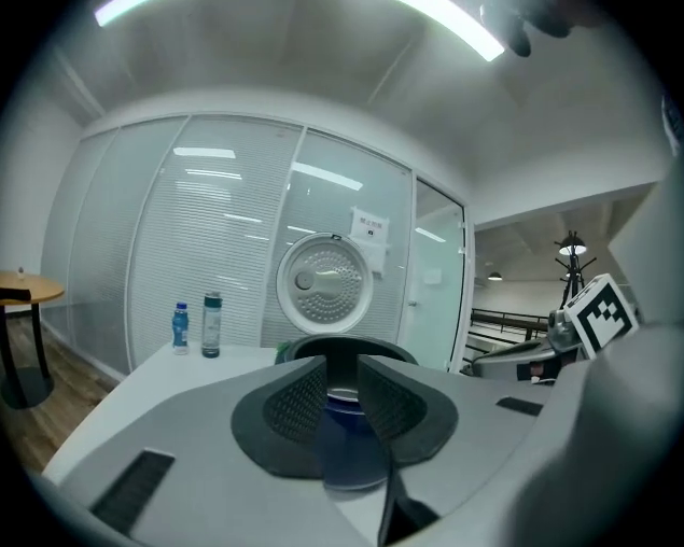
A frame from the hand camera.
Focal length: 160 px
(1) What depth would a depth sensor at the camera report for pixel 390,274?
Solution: 51.5 inches
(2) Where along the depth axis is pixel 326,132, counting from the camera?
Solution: 45.0 inches
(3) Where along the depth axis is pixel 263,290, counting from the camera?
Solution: 38.4 inches
